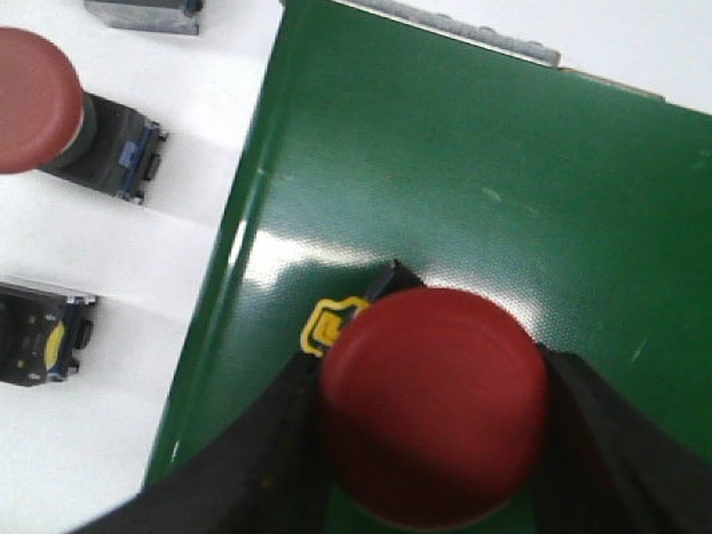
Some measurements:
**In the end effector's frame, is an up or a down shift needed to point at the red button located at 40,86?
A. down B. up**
B.

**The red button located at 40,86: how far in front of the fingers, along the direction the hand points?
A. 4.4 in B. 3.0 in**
B.

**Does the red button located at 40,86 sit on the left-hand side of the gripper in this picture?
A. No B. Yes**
B.

